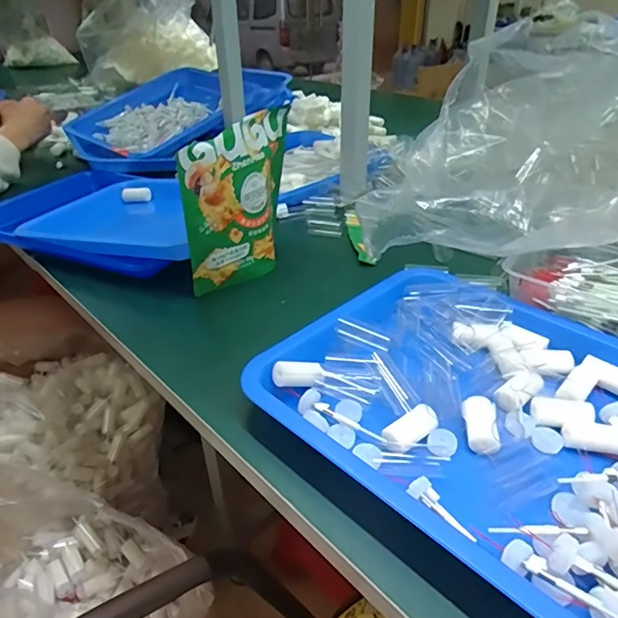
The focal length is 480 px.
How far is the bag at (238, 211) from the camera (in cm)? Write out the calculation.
Opposite edges: (288, 104), (196, 296)
Real size ≈ 23.4 cm
Size in pixels = √((288 − 196)² + (296 − 104)²) = 213 px
Distance = focal length × real size ÷ size in pixels = 480 × 23.4 ÷ 213 = 52.7 cm
